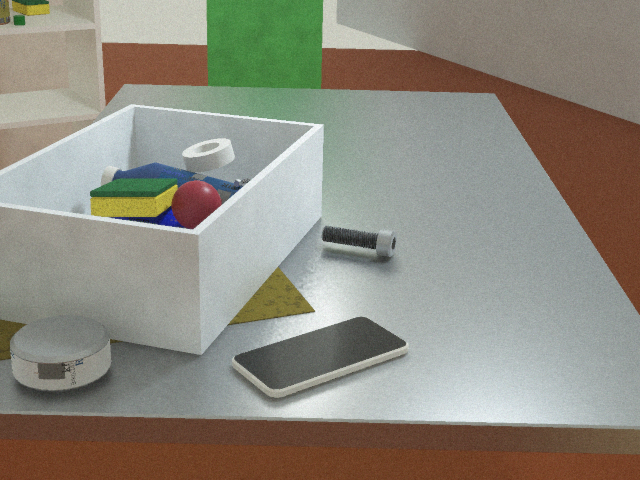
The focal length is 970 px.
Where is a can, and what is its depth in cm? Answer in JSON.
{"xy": [60, 353], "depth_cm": 82.2}
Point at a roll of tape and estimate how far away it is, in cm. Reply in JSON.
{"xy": [208, 155], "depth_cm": 110.7}
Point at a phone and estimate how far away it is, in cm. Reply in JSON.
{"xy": [318, 356], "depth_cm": 88.5}
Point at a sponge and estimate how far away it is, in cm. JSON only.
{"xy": [133, 197], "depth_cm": 96.0}
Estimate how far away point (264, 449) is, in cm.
184.4
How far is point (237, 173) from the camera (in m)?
1.236
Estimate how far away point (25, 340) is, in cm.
84.1
